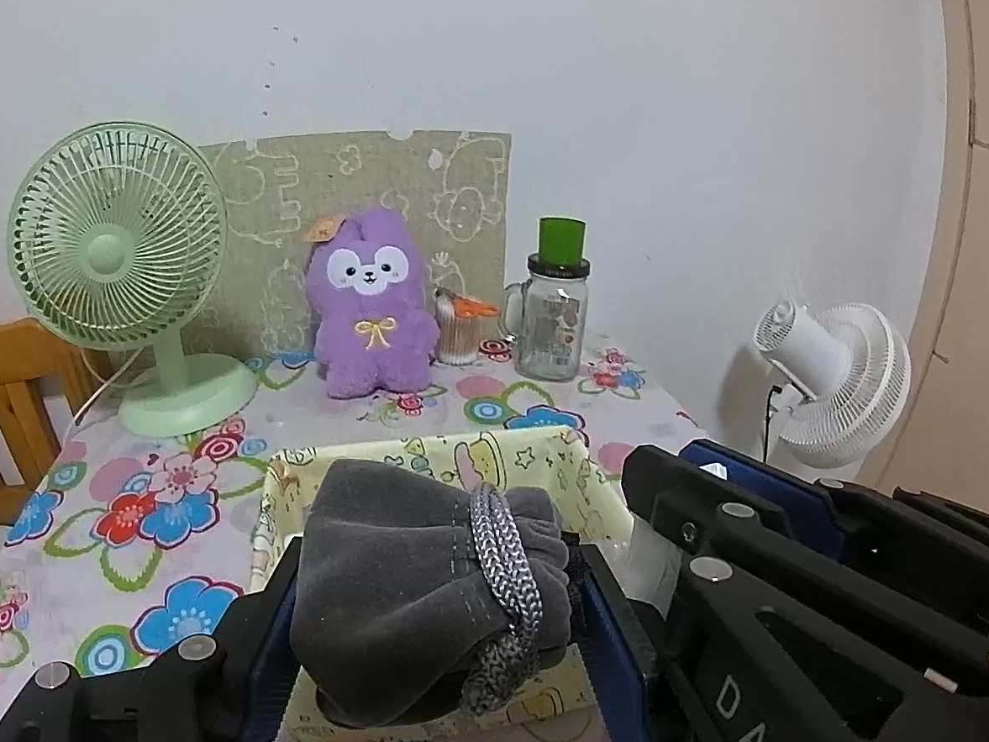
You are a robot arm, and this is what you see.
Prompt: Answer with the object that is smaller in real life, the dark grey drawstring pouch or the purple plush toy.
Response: The dark grey drawstring pouch

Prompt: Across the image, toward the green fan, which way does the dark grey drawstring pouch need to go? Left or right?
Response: Left

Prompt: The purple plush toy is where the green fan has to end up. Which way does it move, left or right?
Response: Right

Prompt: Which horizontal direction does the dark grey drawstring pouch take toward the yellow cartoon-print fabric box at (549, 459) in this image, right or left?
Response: Right

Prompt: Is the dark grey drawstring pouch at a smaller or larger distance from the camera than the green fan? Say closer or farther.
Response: Closer

